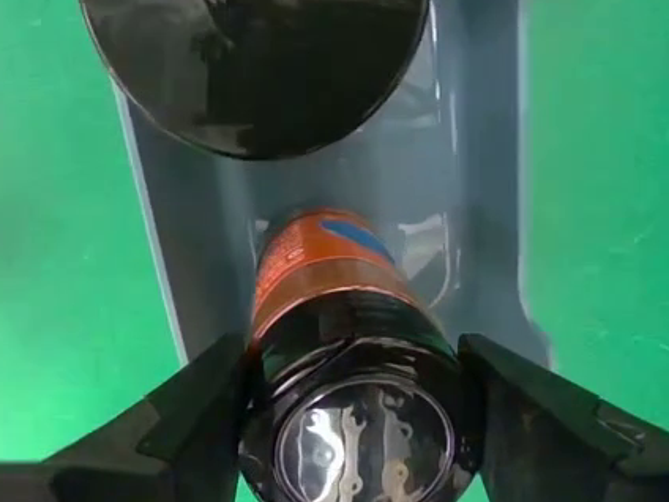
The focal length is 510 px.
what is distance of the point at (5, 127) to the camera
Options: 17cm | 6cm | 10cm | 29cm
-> 17cm
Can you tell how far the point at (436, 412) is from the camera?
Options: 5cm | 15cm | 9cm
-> 9cm
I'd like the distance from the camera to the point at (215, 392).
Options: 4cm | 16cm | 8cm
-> 8cm
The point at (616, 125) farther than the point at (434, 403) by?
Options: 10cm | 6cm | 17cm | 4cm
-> 10cm
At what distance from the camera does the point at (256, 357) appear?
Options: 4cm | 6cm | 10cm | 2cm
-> 10cm
